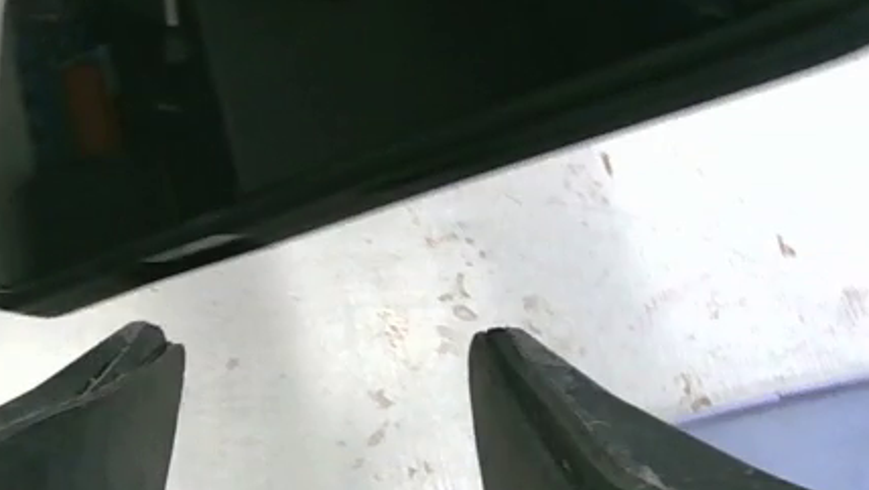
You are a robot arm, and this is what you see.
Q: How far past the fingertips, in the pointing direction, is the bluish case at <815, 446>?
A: 0.090m
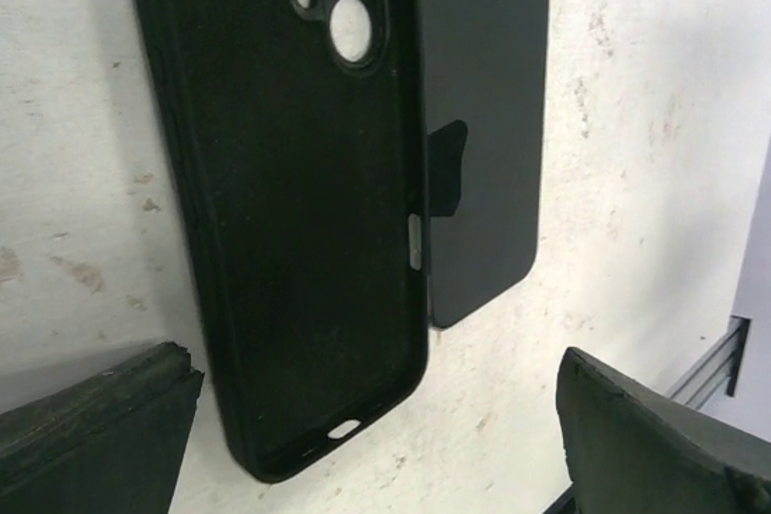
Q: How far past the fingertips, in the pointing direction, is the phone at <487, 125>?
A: 0.098m
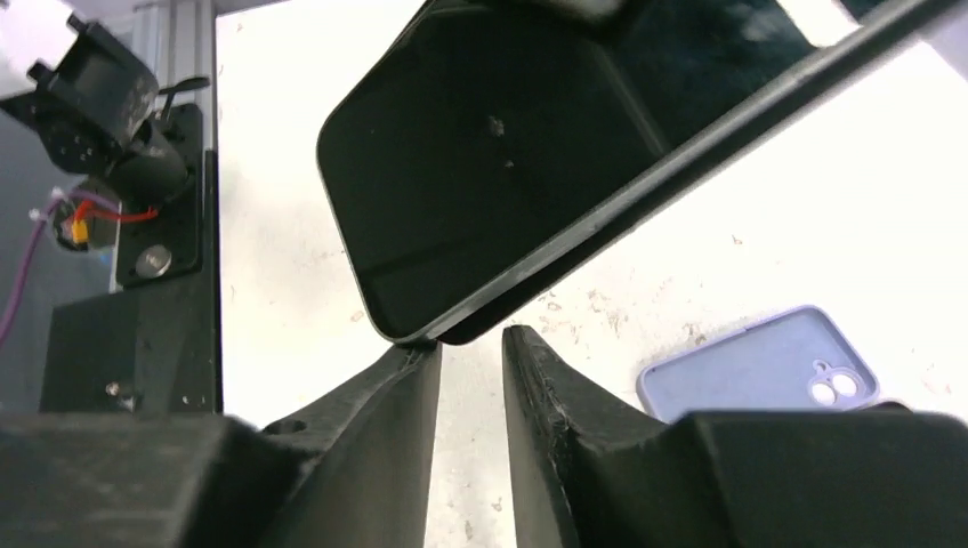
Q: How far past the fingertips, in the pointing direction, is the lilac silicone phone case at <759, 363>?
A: 0.094m
